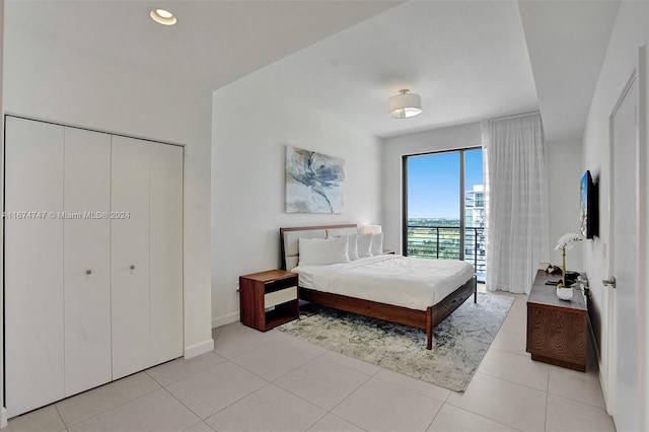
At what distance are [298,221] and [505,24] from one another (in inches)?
125

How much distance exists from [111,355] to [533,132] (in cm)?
576

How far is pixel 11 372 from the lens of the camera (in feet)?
6.66

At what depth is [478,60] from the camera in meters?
3.23

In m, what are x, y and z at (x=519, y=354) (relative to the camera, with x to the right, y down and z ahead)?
(1.72, 1.22, 2.89)

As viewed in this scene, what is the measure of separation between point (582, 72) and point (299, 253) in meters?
3.34

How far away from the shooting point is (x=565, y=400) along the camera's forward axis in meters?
2.18

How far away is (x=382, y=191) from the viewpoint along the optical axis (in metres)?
6.62

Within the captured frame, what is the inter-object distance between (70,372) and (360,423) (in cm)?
199

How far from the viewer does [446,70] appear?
3.45 m

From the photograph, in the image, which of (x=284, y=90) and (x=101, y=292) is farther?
(x=284, y=90)

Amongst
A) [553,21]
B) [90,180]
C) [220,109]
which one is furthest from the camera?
[220,109]

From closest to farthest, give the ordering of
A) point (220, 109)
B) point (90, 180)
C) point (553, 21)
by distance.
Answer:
point (553, 21), point (90, 180), point (220, 109)

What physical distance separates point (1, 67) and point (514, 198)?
220 inches

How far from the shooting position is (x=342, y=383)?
241 cm

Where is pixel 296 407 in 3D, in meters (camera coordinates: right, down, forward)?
(-0.18, 1.24, 2.13)

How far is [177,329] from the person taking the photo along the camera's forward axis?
2838 mm

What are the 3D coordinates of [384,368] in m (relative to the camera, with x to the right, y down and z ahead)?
(0.49, 1.23, 2.64)

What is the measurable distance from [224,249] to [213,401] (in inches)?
68.8

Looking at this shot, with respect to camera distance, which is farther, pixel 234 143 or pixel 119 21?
pixel 234 143

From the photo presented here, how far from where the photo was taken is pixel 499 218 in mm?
5125

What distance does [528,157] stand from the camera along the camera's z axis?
16.2 ft

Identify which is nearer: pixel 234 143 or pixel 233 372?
pixel 233 372
